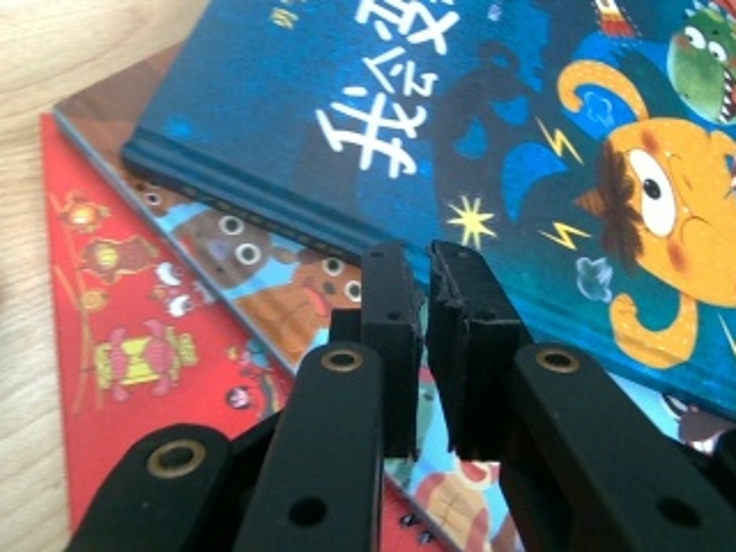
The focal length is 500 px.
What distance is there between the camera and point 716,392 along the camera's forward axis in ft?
0.559

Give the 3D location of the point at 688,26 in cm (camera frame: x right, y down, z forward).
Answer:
(15.1, -11.7, 23.2)

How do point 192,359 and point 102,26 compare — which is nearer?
point 192,359

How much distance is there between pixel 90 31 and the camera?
0.171m

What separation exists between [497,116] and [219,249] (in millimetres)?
108

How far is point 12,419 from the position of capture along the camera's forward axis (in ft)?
0.428

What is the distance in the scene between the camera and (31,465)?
129 mm

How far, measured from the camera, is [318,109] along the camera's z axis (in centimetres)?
15.6

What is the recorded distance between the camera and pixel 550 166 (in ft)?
0.586

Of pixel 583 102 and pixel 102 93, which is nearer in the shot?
pixel 102 93

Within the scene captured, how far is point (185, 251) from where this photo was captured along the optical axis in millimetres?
137

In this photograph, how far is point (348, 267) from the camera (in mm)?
148

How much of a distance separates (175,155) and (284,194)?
0.031m

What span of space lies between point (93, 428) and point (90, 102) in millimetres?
90

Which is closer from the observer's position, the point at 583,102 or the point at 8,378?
the point at 8,378

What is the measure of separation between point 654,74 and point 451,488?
192 millimetres

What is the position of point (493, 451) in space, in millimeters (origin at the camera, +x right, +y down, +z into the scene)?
(20, 28, 80)

